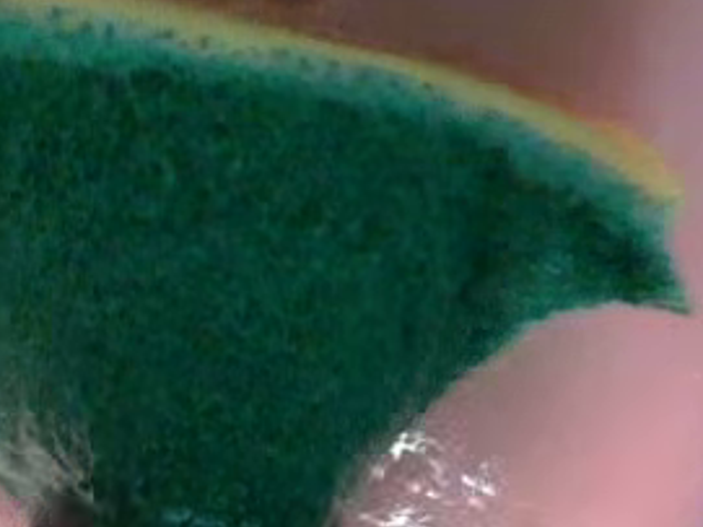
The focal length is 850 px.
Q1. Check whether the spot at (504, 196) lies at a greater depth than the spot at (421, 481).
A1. No

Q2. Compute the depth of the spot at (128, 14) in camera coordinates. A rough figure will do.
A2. It's 70 millimeters away.

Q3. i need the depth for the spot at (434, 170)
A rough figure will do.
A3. Roughly 78 millimeters.

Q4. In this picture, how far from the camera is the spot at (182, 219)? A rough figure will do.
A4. The depth is 71 millimeters.

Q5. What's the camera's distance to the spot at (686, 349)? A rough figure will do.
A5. It's 107 millimeters away.

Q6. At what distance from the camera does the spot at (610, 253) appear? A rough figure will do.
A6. It's about 90 millimeters away.

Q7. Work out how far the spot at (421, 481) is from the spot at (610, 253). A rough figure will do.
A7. Roughly 35 millimeters.

